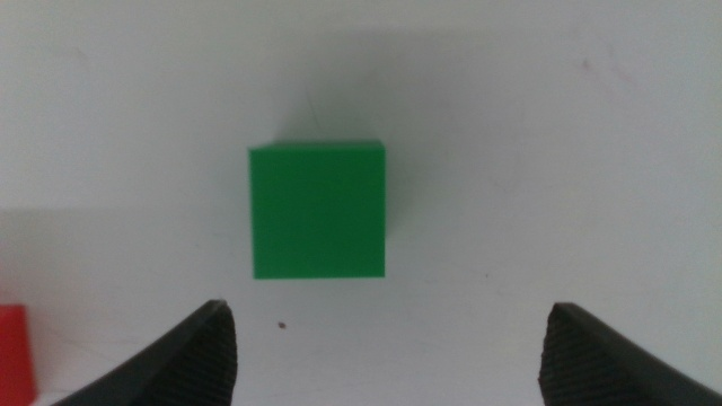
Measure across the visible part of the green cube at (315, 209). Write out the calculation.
Real size ≈ 5.2 cm
Edges: (250, 210), (386, 208)
Apparent size = √((386 - 250)² + (210 - 208)²) = 136 px
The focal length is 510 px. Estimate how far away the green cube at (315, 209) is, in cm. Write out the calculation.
Distance = focal length · real size / apparent size = 510 · 5.2 / 136 = 19.5 cm
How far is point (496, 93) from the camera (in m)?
0.234
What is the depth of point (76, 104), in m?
0.229
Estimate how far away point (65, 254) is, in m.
0.240
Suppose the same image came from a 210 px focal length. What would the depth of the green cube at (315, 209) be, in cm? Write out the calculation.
Distance = focal length · real size / apparent size = 210 · 5.2 / 136 = 8.0 cm
